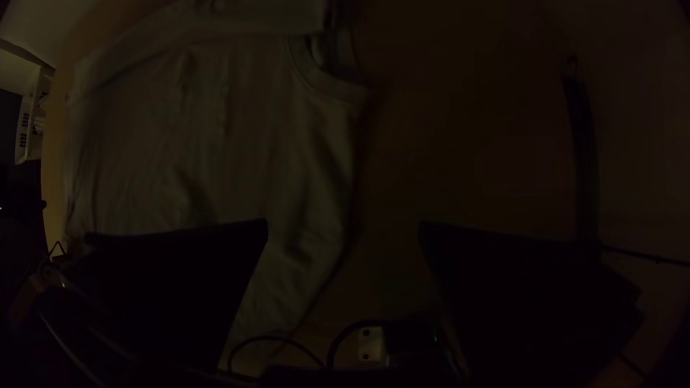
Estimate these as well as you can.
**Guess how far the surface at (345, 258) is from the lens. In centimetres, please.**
23.8 cm

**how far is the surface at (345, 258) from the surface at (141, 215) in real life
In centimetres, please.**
28.1 cm

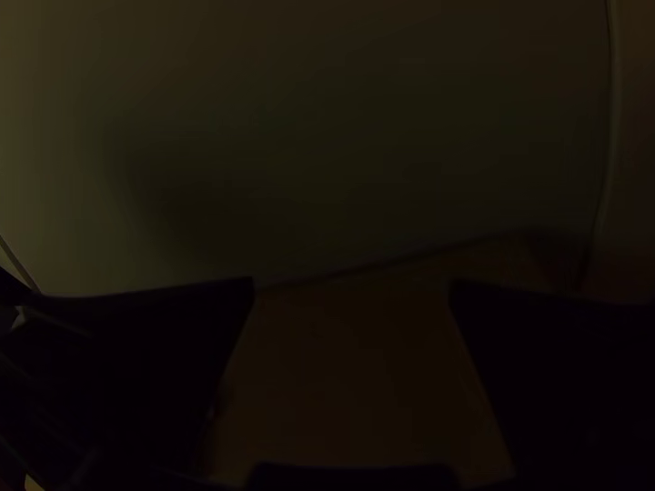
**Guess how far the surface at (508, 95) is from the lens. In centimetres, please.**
38.4 cm

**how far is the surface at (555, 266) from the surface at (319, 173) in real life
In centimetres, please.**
60.9 cm

